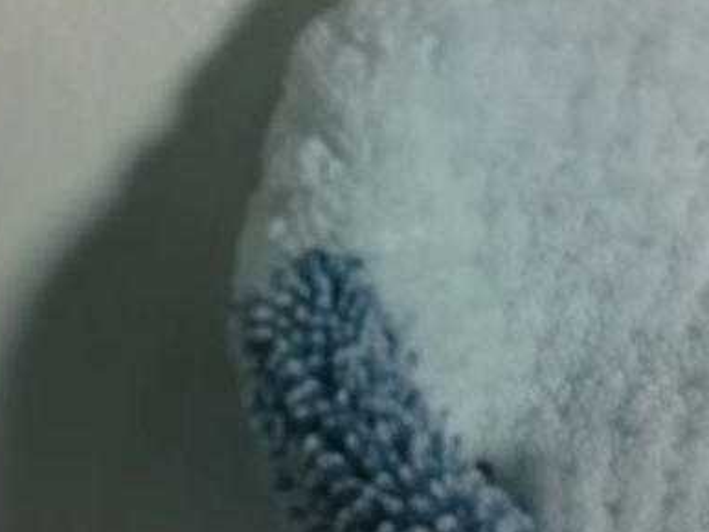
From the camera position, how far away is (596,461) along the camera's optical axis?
129 millimetres

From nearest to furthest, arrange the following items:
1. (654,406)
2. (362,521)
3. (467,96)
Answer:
(362,521) < (467,96) < (654,406)

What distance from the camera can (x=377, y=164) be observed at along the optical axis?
100mm

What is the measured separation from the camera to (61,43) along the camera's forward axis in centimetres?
10.2

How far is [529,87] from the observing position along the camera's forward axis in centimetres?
10.8

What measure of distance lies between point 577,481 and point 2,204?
0.232 feet

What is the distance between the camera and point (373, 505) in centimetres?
8.3

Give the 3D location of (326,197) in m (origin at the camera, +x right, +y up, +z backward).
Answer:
(-0.002, 0.006, -0.097)

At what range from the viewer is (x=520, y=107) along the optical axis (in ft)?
0.355

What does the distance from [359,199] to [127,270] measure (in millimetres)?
29

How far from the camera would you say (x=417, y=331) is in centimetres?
10.4

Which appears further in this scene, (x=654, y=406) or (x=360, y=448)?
(x=654, y=406)

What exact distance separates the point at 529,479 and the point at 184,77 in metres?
0.059

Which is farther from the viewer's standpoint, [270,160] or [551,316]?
[551,316]

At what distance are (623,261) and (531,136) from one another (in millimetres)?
19

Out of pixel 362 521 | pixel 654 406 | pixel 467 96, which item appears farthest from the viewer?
pixel 654 406

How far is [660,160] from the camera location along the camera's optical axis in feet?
0.381

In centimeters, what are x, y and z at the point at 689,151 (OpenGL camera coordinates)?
(3.4, 1.1, -11.7)

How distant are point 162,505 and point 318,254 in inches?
1.86

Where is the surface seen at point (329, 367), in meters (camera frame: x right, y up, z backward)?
(-0.002, -0.008, -0.089)

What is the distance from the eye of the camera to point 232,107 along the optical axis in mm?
111

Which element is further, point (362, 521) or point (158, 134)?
point (158, 134)
